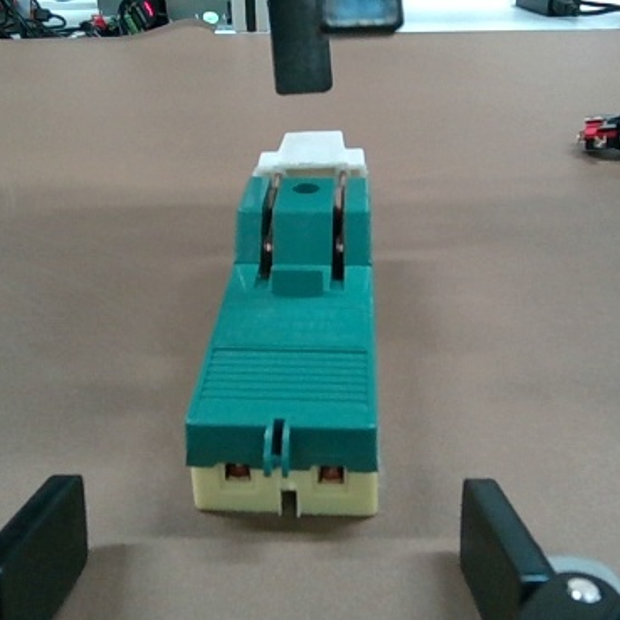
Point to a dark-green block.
[288, 346]

